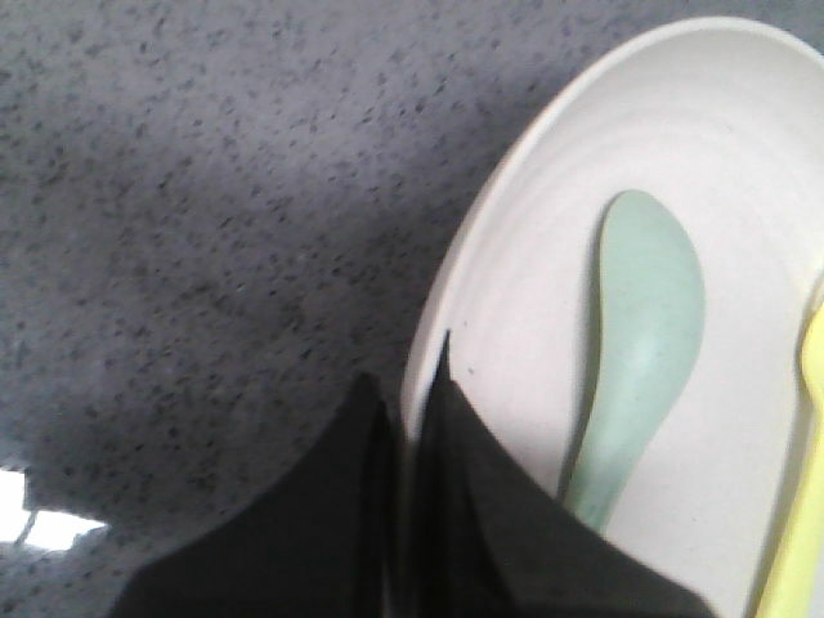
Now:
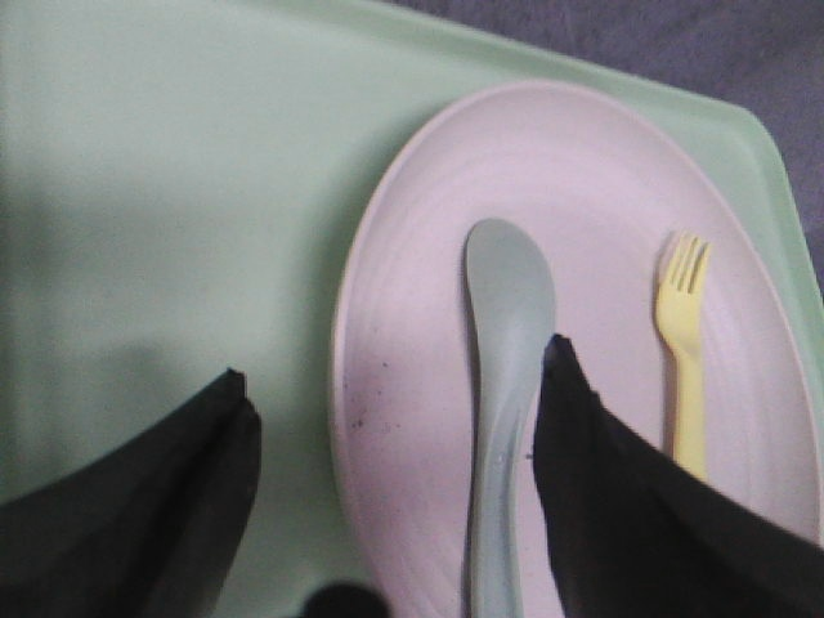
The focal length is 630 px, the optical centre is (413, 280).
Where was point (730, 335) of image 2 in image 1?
out of view
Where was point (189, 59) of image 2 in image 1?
out of view
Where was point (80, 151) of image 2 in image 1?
out of view
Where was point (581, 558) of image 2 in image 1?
on the gripper
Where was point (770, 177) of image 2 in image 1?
out of view
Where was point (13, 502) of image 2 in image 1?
on the gripper
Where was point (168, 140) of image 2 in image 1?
out of view
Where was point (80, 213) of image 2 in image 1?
out of view
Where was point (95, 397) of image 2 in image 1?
out of view
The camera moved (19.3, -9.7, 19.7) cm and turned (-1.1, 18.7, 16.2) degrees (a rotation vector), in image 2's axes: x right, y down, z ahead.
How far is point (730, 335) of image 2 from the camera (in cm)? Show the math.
Same point in image 1: out of view, so can't triangulate
Depth ~ 28.7 cm
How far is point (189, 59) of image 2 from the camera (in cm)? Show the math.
Same point in image 1: out of view, so can't triangulate
Depth ~ 18.1 cm
